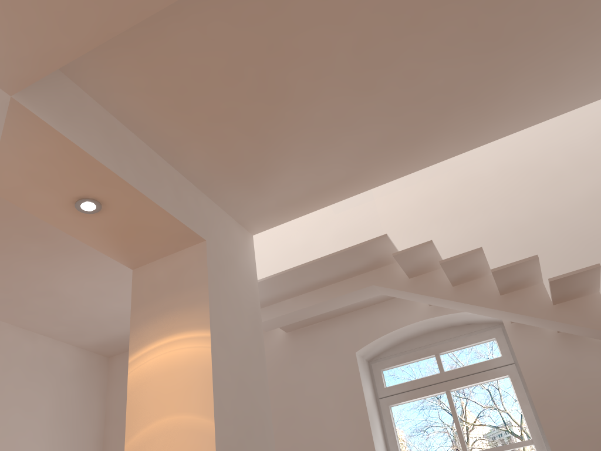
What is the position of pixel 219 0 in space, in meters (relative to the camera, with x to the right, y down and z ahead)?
(-0.39, -1.09, 2.53)

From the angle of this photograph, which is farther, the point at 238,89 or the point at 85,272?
the point at 85,272

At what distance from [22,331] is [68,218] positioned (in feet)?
8.59

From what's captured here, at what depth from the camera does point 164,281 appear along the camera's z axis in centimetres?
354

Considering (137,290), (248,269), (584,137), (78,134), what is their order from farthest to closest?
(584,137) → (248,269) → (137,290) → (78,134)

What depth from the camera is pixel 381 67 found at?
3013 mm

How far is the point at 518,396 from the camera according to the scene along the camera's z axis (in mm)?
4310

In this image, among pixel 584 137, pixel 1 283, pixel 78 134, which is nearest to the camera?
pixel 78 134

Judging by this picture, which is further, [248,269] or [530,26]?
[248,269]

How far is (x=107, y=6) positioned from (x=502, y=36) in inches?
83.3

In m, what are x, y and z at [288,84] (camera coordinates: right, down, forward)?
(-0.07, -0.82, 3.03)

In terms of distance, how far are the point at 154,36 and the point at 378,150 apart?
1.68m

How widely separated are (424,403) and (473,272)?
3138 millimetres

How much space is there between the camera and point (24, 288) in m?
4.51

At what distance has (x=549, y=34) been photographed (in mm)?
2985

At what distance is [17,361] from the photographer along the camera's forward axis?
4.94m

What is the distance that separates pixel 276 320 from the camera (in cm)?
456

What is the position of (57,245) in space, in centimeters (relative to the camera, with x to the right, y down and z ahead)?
(-189, 16, 404)

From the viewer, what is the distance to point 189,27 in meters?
2.63

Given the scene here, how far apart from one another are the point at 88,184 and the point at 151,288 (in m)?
0.94

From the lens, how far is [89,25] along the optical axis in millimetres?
2108

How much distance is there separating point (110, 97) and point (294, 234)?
3041 mm
